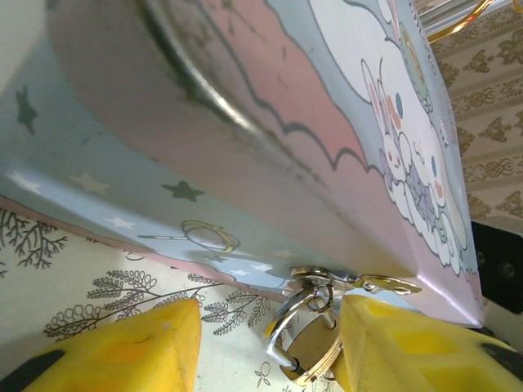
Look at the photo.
the small brass padlock located at 314,355 lateral side relative to the gripper = Right.
the small brass padlock located at 314,355 depth along approach from the jaw tips = 0.02 m.
required vertical gripper shift to the small brass padlock located at 314,355, wrist frame = Down 0.05 m.
